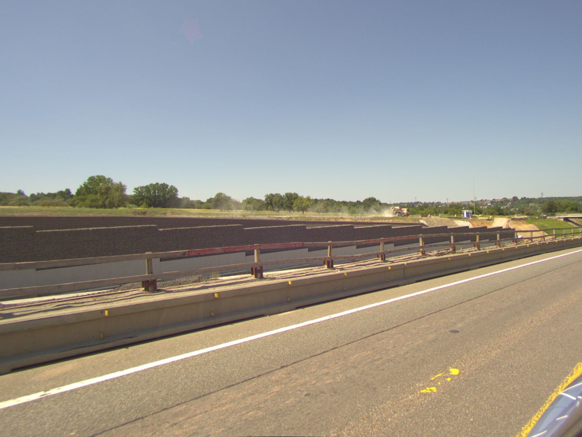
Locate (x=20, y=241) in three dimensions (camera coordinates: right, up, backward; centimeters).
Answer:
(-2126, -170, -2775)

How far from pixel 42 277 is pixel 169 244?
10835mm

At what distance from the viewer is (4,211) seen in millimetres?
70982

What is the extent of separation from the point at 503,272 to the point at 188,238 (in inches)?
1239

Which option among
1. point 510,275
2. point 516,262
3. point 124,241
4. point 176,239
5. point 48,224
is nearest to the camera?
point 510,275

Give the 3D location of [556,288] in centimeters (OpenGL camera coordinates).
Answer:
(550, -139, -766)

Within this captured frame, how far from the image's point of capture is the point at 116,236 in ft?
107

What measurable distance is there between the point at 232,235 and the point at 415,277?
3305 centimetres

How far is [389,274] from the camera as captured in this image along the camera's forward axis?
328 inches

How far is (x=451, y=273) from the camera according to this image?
10.3 meters

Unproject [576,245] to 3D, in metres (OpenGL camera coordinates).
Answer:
(15.73, -1.45, -20.40)

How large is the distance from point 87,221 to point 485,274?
7896 cm

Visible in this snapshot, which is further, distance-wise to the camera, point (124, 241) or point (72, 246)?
point (124, 241)

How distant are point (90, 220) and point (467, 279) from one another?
260ft

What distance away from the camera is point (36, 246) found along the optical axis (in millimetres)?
28465

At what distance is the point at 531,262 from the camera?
12687 mm

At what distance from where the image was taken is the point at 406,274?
886 centimetres

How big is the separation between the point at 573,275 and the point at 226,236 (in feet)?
111

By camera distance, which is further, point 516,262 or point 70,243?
point 70,243

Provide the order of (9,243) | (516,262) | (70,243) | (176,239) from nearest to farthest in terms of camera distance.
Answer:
(516,262) → (9,243) → (70,243) → (176,239)

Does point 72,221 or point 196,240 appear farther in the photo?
point 72,221

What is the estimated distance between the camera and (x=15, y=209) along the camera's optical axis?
65.1 meters

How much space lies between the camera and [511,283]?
823 centimetres
